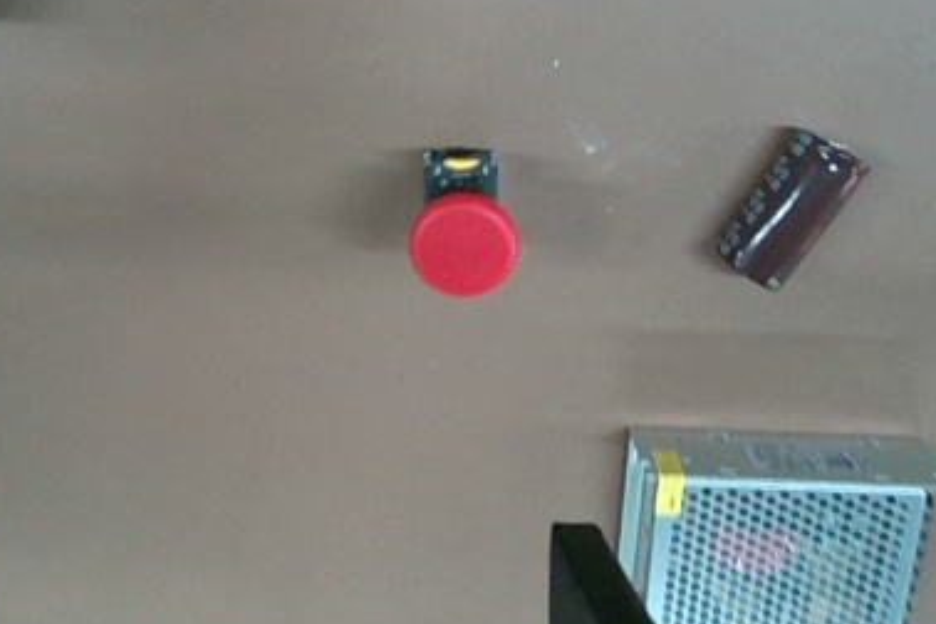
When passing the red button seen at (464, 243) over to the dark capacitor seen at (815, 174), does the object travel rightward in the photo? Answer: yes
If the image were flipped vertically, which would be further left, the red button seen at (464, 243) or the dark capacitor? Answer: the red button
